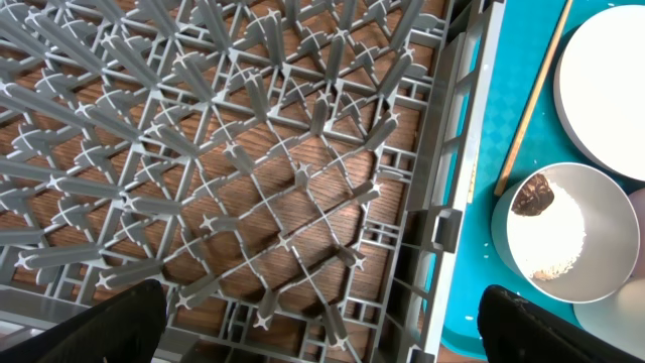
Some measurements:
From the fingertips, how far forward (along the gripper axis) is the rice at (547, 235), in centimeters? About 19.3 centimeters
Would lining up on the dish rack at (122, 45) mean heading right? No
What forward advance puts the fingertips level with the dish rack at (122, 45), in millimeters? About 182 millimeters
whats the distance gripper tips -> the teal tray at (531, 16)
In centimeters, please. About 40.4 centimeters
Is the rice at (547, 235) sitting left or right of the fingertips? Right
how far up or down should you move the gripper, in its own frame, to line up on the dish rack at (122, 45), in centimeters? Up by 5.8 centimeters
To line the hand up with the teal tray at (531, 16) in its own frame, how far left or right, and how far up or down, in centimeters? Right by 22.6 centimeters, then up by 7.9 centimeters
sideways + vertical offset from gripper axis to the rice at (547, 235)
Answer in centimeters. Right by 22.0 centimeters, then down by 11.4 centimeters
